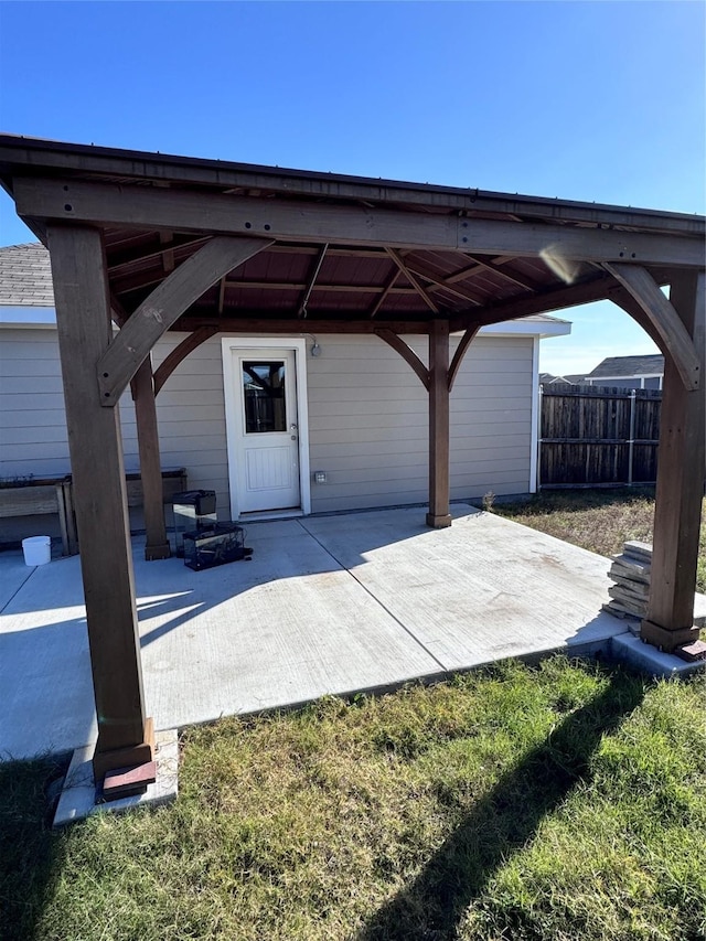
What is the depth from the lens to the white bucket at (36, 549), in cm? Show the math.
Edges: (36, 536), (36, 567)
Physical size across the view: about 29.5 cm
Apparent size = 567 - 536 = 31 px
Focal length: about 490 px
Depth = focal length * physical size / apparent size = 490 * 29.5 / 31 = 466.3 cm
